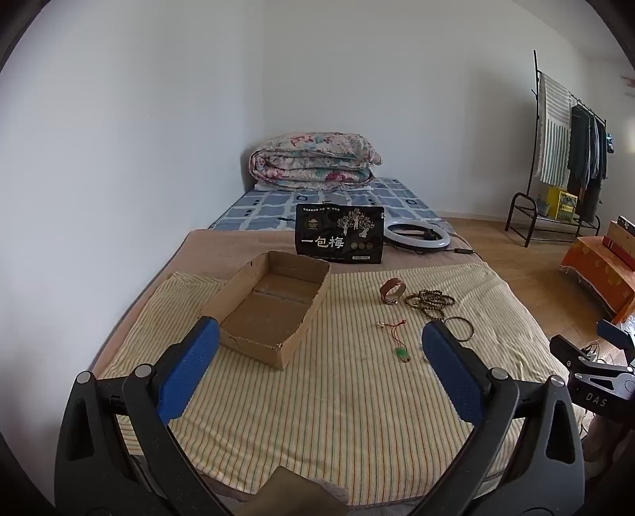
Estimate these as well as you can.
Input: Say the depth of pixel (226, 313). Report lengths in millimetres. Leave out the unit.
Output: 451
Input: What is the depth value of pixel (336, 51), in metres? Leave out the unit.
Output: 1.341
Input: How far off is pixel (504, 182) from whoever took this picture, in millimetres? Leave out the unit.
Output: 1714
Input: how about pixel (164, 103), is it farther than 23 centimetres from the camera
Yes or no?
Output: yes
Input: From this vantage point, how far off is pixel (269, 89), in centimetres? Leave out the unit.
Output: 148.9
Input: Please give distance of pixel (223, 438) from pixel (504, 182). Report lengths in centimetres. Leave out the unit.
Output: 252.7
